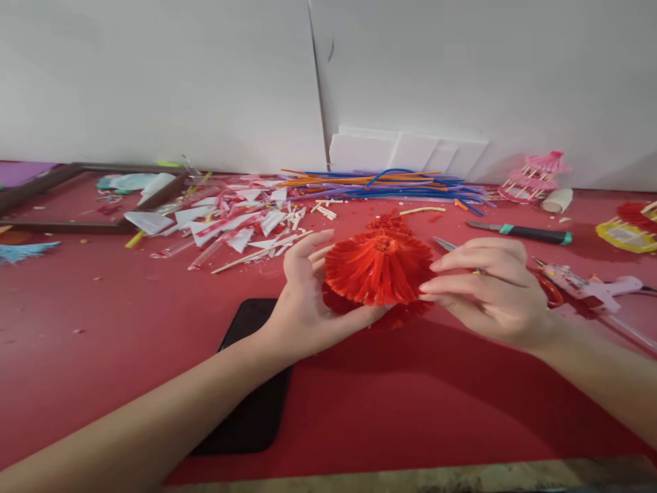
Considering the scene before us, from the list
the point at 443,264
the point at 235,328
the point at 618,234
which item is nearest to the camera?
the point at 443,264

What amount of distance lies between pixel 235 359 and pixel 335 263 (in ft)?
0.39

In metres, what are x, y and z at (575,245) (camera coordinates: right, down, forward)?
(0.448, -0.002, 0.307)

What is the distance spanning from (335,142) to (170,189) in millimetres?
320

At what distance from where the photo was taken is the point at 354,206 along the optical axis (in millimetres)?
429

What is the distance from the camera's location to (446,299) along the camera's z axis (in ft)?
0.50

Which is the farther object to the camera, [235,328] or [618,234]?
[618,234]

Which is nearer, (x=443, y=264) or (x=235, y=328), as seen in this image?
(x=443, y=264)

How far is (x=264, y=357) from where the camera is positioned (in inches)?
7.10

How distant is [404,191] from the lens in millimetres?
435

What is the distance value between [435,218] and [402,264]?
27.9 centimetres

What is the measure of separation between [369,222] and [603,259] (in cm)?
42.6

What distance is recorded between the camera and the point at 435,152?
40.0 cm

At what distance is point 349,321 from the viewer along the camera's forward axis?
0.18 metres

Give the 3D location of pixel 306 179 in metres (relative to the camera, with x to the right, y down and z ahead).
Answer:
(-0.040, -0.175, 0.448)

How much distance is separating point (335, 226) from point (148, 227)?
27.7cm

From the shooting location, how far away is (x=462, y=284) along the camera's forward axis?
134mm

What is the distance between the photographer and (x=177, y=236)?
1.292 feet

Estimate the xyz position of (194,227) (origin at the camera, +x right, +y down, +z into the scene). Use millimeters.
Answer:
(-199, -40, 392)

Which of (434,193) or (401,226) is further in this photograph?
(434,193)

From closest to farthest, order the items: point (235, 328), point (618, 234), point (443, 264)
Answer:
point (443, 264), point (235, 328), point (618, 234)

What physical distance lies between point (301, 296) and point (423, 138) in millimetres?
429

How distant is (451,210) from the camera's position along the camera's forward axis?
15.85 inches
